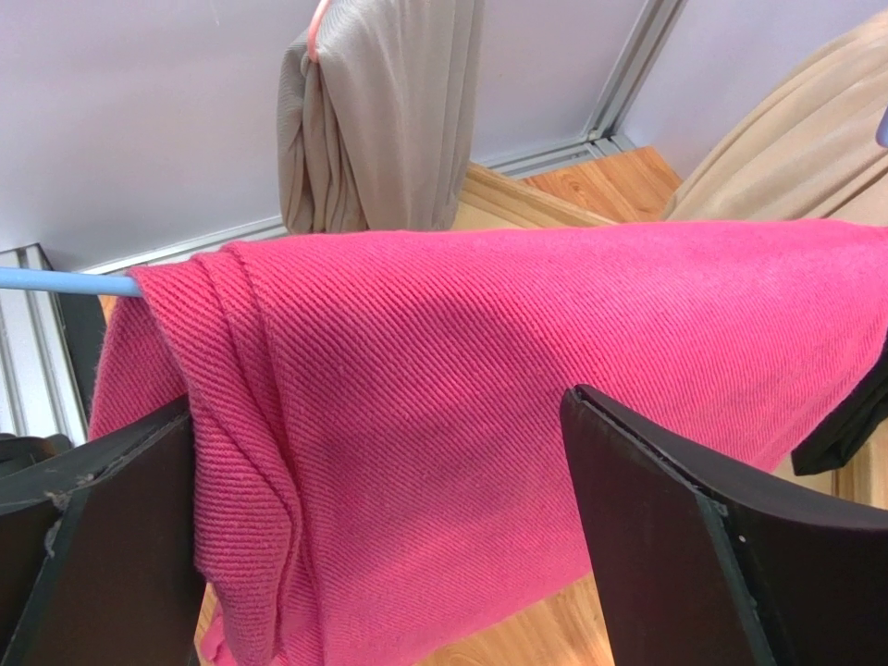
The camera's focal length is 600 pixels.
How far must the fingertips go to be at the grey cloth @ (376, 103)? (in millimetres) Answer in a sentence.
I estimate 261 mm.
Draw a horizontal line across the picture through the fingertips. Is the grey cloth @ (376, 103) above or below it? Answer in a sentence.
The grey cloth @ (376, 103) appears above the fingertips in the picture.
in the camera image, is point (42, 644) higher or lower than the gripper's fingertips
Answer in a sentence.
In the camera image, point (42, 644) appears lower than the gripper's fingertips.
